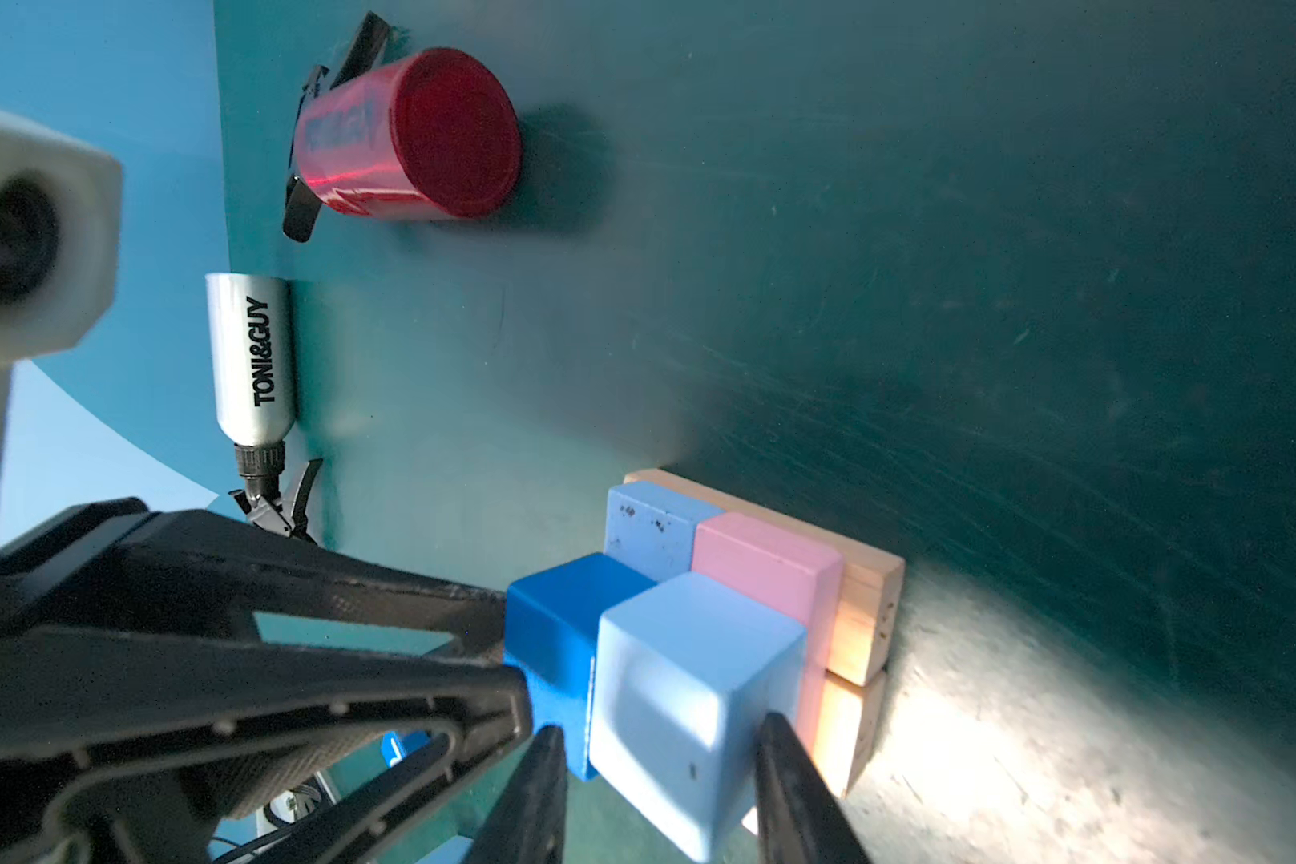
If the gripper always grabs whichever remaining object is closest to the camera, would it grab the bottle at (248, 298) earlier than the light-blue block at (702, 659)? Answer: no
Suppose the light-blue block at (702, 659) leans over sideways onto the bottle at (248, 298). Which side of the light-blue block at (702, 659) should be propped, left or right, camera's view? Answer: left
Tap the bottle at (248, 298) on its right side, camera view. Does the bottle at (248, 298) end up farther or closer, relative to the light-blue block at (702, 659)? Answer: farther
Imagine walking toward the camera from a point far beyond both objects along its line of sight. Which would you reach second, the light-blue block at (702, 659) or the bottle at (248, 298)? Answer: the light-blue block
